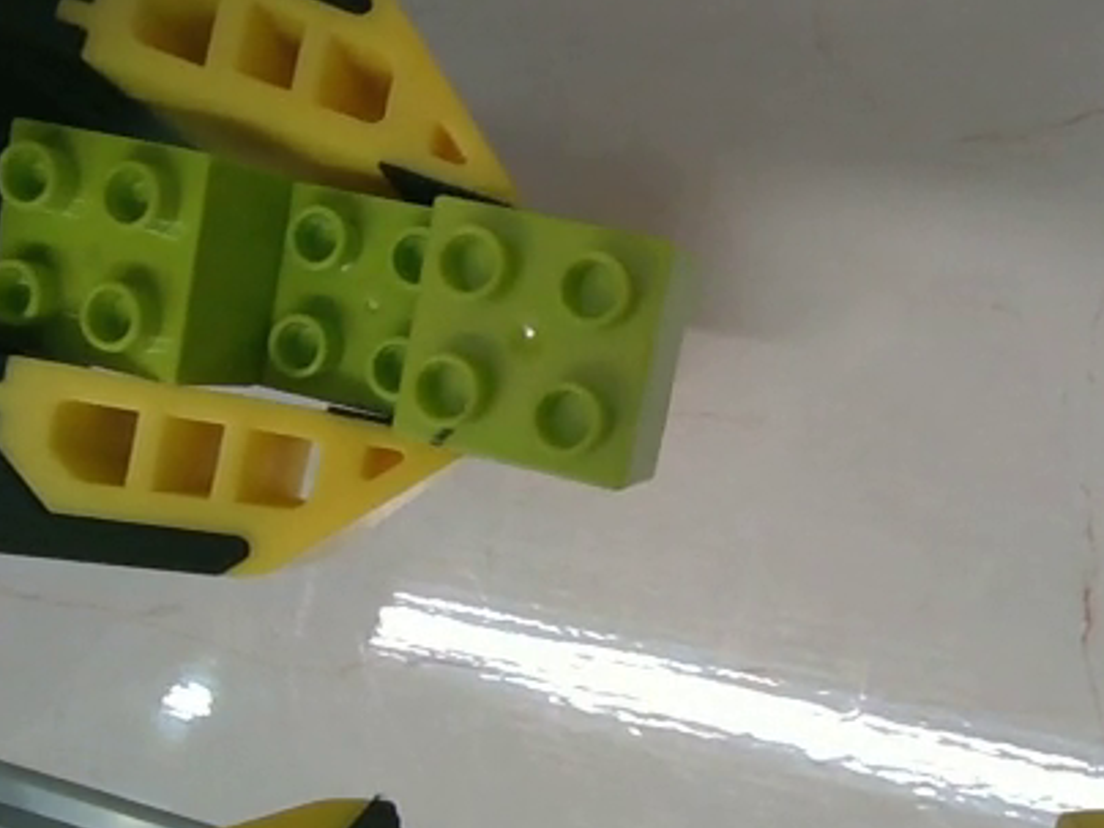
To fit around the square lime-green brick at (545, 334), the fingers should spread 34 millimeters.
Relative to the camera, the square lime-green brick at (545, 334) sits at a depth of 138 millimeters.
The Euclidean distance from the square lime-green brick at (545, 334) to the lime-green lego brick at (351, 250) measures 34 millimeters.
